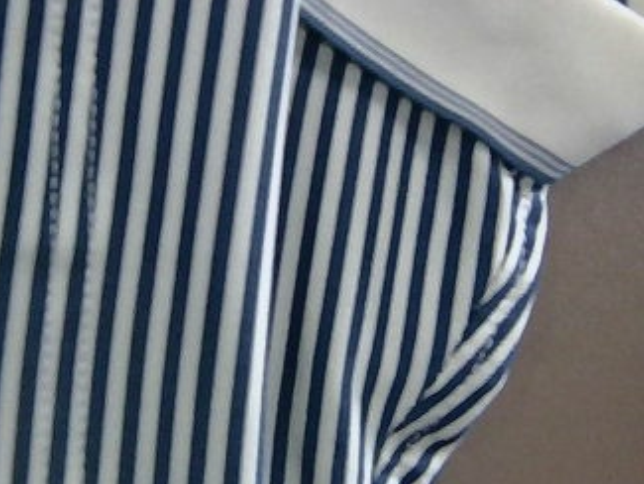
1. Estimate the true distance between the spot at pixel (389, 86) and the spot at pixel (468, 256). Round it.
4 cm
2. Give the depth of the spot at pixel (294, 435) relative to the camera. Round it.
18 cm
3. Work out how far the spot at pixel (151, 14) is from the camera's viewpoint. Round it.
16 cm
4. What distance separates the spot at pixel (351, 203) from the spot at pixel (151, 14)? Round it.
5 cm
5. checking depth order, the spot at pixel (395, 239) or the spot at pixel (6, 82) nearer the camera?
The spot at pixel (6, 82)
6. Along the viewing direction, how far away is the spot at pixel (468, 256)? Round it.
19 cm
7. What's the camera's distance to the spot at pixel (351, 203)? Round it.
18 cm
